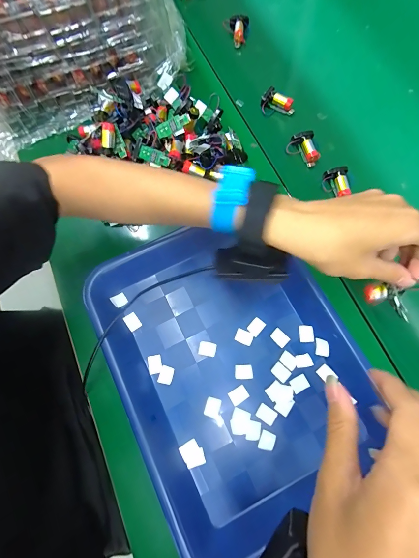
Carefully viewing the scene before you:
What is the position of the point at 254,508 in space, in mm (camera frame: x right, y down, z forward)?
(46, 237, 293)

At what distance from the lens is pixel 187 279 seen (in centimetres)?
36.3

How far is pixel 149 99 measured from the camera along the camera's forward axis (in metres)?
0.425

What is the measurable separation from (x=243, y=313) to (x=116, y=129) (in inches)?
11.36

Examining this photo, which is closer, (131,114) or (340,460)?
(340,460)

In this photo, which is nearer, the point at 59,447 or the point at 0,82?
the point at 59,447

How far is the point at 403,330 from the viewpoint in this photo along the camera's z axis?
397 millimetres

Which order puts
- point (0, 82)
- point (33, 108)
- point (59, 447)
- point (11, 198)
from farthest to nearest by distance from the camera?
point (33, 108)
point (0, 82)
point (59, 447)
point (11, 198)

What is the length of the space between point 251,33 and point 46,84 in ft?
1.168

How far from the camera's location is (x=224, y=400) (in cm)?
32.4

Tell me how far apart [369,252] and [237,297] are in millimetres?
169

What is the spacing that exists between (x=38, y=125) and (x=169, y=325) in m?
0.373

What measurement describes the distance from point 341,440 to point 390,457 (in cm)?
3.3

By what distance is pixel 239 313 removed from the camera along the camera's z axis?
354mm

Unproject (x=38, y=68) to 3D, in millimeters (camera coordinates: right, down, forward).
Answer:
(-219, -269, 362)

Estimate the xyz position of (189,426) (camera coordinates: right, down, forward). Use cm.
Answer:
(-2.2, 16.4, 31.6)

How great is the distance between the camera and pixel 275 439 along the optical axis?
31.2 cm

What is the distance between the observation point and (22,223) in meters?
0.240

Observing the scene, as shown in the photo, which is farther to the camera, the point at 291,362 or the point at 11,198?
the point at 291,362

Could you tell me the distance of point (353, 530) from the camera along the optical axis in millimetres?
142

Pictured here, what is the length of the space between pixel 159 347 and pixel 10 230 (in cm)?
19.5

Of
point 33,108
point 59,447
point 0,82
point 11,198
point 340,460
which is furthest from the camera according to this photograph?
point 33,108

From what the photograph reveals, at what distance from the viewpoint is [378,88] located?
1.491ft
